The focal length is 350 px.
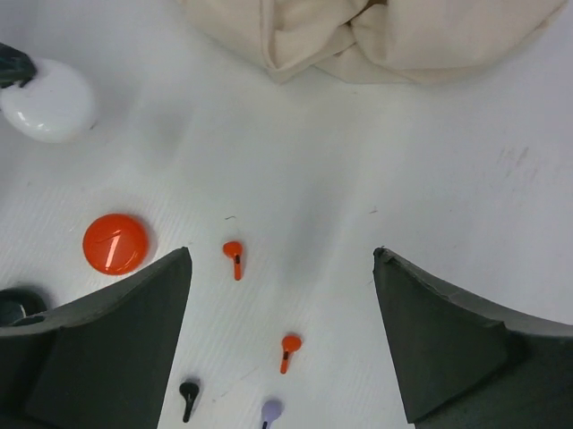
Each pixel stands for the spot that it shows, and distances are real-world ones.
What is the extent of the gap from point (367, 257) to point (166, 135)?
202 millimetres

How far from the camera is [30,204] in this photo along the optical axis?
28.1 cm

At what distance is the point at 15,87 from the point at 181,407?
254 millimetres

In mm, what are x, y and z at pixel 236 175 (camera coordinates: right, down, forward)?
(-42, -34, 299)

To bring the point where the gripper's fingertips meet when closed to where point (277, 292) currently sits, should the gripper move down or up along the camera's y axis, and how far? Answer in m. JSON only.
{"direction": "down", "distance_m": 0.049}

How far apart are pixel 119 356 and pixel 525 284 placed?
13.80 inches

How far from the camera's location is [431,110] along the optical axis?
0.319m

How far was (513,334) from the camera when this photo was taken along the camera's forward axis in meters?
0.060

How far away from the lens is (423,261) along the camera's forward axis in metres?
0.310

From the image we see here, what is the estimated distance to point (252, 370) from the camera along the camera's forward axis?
0.953 feet

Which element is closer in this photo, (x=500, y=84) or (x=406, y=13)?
(x=406, y=13)

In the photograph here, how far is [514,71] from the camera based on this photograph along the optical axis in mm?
329

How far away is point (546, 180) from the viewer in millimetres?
326

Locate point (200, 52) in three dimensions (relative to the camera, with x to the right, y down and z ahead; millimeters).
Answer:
(-75, -142, 301)

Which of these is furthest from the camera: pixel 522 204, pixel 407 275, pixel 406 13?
pixel 522 204

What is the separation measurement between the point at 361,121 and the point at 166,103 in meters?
0.170

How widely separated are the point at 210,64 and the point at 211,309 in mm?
210

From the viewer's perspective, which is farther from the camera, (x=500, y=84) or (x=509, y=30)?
(x=500, y=84)

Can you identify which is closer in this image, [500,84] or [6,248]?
[6,248]

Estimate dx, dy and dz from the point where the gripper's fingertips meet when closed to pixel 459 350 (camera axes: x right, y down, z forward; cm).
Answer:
(4.0, 1.3, -7.2)

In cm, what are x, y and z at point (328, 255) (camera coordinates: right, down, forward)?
(3.6, 3.4, 30.2)

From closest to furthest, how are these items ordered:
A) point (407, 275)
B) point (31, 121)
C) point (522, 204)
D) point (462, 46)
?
point (407, 275) → point (31, 121) → point (462, 46) → point (522, 204)

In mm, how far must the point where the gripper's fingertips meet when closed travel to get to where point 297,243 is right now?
151

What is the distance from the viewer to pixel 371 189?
1.014 ft

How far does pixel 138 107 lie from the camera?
11.57 inches

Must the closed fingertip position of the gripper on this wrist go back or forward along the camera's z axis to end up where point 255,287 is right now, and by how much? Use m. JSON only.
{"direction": "forward", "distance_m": 0.145}

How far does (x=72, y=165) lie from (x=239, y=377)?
0.224m
